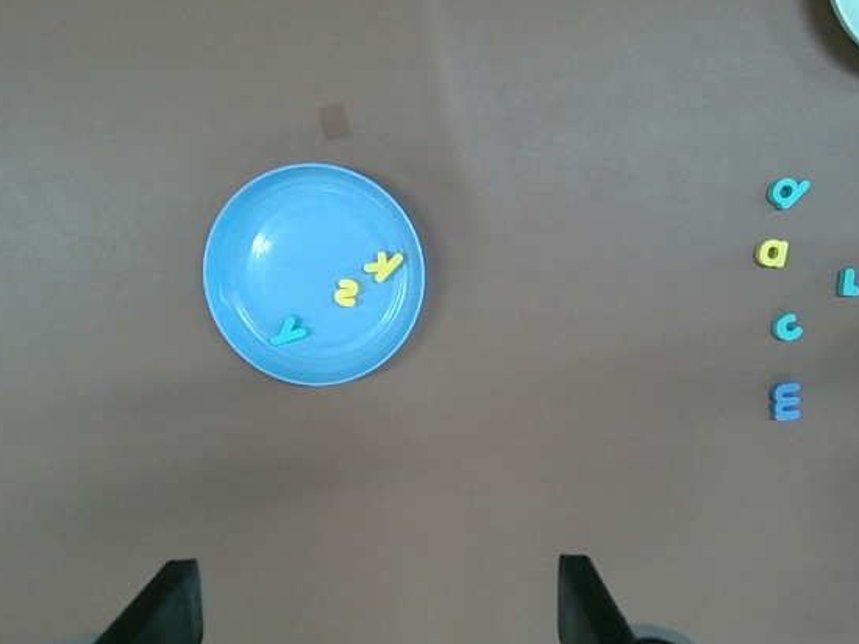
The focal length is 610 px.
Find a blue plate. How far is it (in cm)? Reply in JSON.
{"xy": [313, 255], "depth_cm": 55.6}
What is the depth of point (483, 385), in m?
0.582
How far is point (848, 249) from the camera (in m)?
0.558
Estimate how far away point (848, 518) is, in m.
0.602
